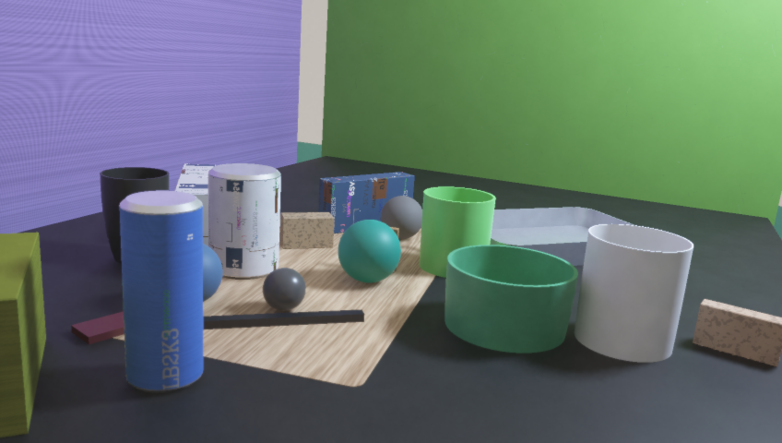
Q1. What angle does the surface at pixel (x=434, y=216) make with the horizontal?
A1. About 89 deg

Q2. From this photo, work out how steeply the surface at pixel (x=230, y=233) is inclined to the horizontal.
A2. About 90 deg

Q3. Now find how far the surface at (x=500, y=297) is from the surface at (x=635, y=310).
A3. About 4.5 inches

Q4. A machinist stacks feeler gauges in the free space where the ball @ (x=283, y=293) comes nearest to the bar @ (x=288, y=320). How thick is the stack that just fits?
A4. About 0.4 inches

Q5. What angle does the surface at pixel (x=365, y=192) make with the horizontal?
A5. About 90 deg

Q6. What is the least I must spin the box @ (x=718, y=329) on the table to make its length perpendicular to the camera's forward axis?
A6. About 35 deg

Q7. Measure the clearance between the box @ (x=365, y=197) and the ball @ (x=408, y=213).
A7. About 1.0 inches

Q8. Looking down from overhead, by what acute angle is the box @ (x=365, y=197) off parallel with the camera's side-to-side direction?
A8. About 39 deg

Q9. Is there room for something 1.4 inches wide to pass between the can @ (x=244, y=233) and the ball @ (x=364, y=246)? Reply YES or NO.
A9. YES

